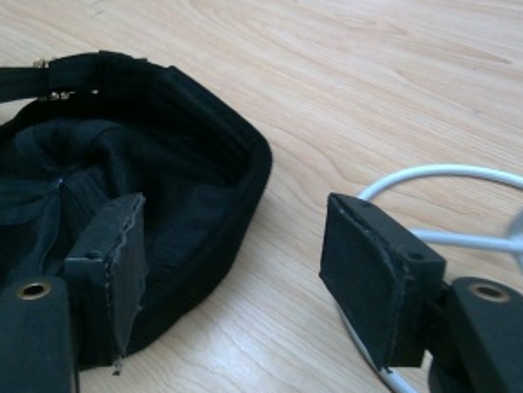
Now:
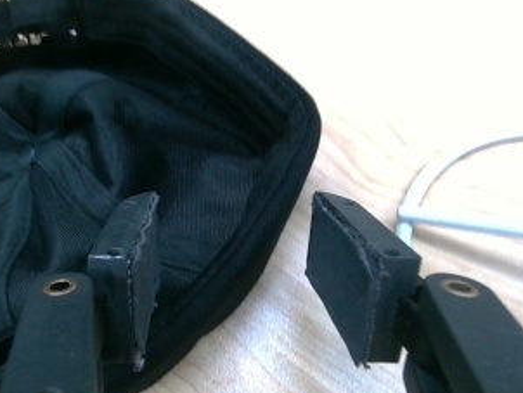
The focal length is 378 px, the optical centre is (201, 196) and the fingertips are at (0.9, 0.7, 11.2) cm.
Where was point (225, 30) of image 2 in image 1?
[207, 93]
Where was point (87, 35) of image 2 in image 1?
[105, 94]
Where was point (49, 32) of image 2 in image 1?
[76, 91]
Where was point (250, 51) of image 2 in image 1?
[223, 108]
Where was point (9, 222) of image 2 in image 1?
[42, 229]
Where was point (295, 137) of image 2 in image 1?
[254, 169]
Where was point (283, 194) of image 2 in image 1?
[241, 208]
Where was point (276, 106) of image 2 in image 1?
[242, 147]
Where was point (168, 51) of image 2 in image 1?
[166, 107]
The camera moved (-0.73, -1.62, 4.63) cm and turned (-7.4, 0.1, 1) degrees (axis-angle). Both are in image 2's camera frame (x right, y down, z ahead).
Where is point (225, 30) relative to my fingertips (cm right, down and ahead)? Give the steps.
Same point in image 1: (207, 93)
Lens distortion: small
Without the rotation = (207, 93) rotated by (7.4, -0.1, -1) degrees = (204, 38)
Parallax in x = 204 − 225 = -21 px
Pixels from centre = 204 − 201 = 3 px
Depth = (focal length × move right − pixels from centre × move ahead) ÷ parallax = (378 × (-0.73) − 3 × 4.63) ÷ (-21) = (-275.94 − 13.89) ÷ (-21) = -289.83 ÷ (-21) = 13.8 cm
Right of the camera = (x − centre x) × depth ÷ focal length = (225 − 201) × 13.8 ÷ 378 = 0.9 cm
Down from the camera = (y − centre y) × depth ÷ focal length = (30 − 196) × 13.8 ÷ 378 = -6.1 cm
From the fingertips = (right, down, depth) − fingertips = (0.9, -6.1, 13.8) − (0.9, 0.7, 11.2) = (0.0, -6.8, 2.6) cm
Would the fingertips close on that exact spot? no
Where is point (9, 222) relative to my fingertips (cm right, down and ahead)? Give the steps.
Same point in image 1: (42, 229)
Lens distortion: small
Without the rotation = (42, 229) rotated by (7.4, -0.1, -1) degrees = (42, 183)
Parallax in y = 183 − 222 = -39 px
Pixels from centre = 183 − 196 = -13 px
Depth = (focal length × move down − pixels from centre × move ahead) ÷ parallax = (378 × (-1.62) − (-13) × 4.63) ÷ (-39) = (-612.36 − (-60.19)) ÷ (-39) = -552.17 ÷ (-39) = 14.2 cm
Right of the camera = (x − centre x) × depth ÷ focal length = (9 − 201) × 14.2 ÷ 378 = -7.2 cm
Down from the camera = (y − centre y) × depth ÷ focal length = (222 − 196) × 14.2 ÷ 378 = 1.0 cm
From the fingertips = (right, down, depth) − fingertips = (-7.2, 1.0, 14.2) − (0.9, 0.7, 11.2) = (-8.1, 0.3, 3.0) cm
Would the fingertips close on that exact spot? no
